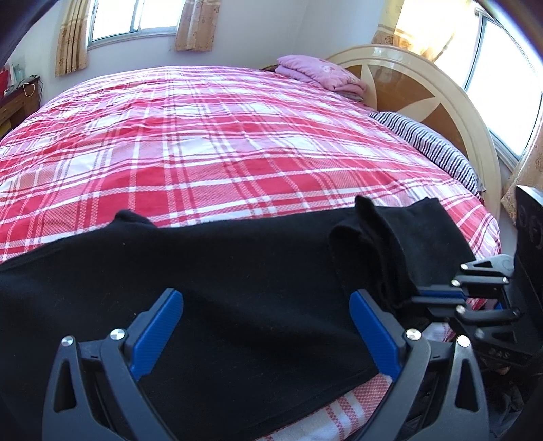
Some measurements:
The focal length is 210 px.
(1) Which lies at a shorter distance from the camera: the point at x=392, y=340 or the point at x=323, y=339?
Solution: The point at x=392, y=340.
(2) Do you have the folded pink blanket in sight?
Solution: Yes.
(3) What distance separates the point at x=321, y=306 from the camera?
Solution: 5.3 inches.
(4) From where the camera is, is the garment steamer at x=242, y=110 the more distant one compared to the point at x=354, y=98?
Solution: Not visible.
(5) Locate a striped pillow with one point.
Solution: x=427, y=149
